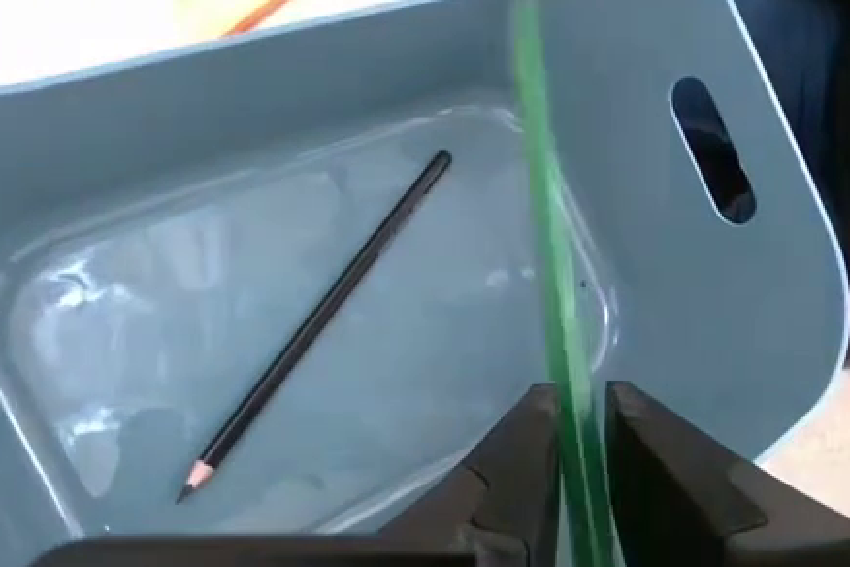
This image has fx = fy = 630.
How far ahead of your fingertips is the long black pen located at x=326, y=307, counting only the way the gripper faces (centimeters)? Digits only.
14.5
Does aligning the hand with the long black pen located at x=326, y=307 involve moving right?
no
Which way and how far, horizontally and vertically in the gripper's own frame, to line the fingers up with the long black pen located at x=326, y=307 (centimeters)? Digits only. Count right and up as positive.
(-9.0, -3.5)
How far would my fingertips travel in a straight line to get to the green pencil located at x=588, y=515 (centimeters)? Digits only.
2.1
